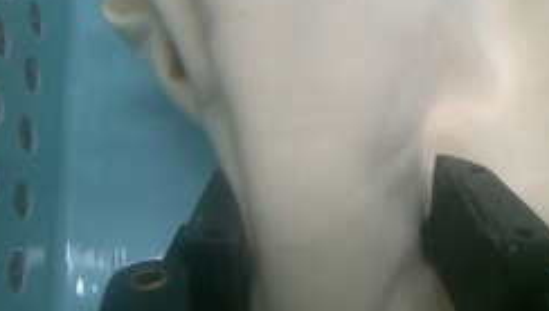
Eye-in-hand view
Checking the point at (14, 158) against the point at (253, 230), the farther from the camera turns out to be the point at (14, 158).
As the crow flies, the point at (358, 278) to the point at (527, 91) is 0.056 m.
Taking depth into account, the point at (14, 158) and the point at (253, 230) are 0.058 m apart.
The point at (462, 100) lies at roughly 0.100 m from the camera.
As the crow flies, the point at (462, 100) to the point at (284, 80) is 0.040 m.
